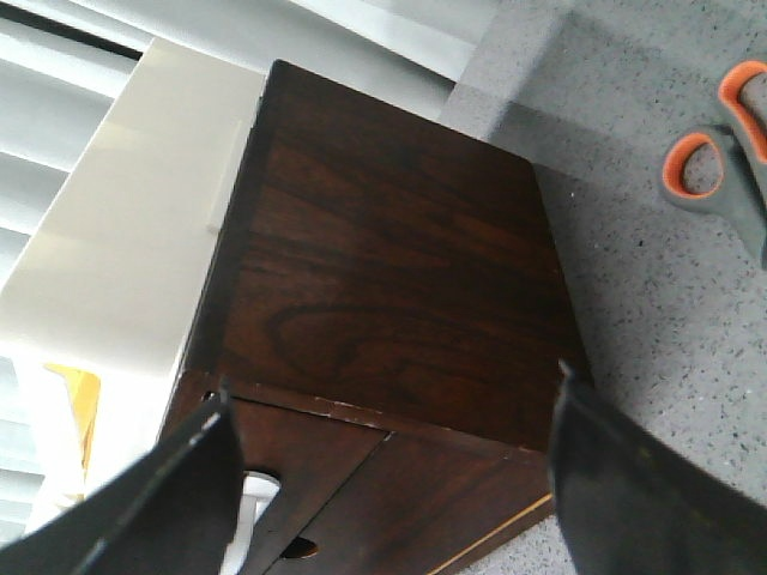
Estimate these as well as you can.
TCP aim correction toward the scissors (centimetres; use signs: + is left and down) ... (-15.0, -1.1)
fingers to the scissors forward along the gripper's axis (centimetres) ... 15.6
